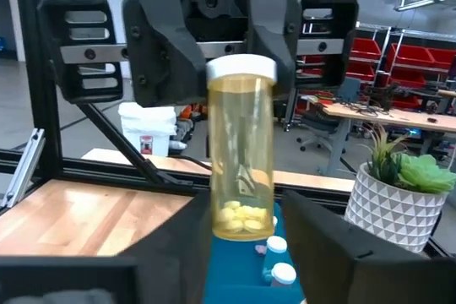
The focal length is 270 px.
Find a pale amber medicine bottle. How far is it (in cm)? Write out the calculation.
Pixel: (241, 74)
Endpoints: (241, 54), (241, 240)
Span in pixels = 240 - 54 = 186 px
Actual span: about 6.5 cm
Depth = focal length * actual span / span in pixels = 270 * 6.5 / 186 = 9.4 cm
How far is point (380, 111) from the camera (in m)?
2.46
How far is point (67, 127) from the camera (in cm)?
303.9
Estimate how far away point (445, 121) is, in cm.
234.3
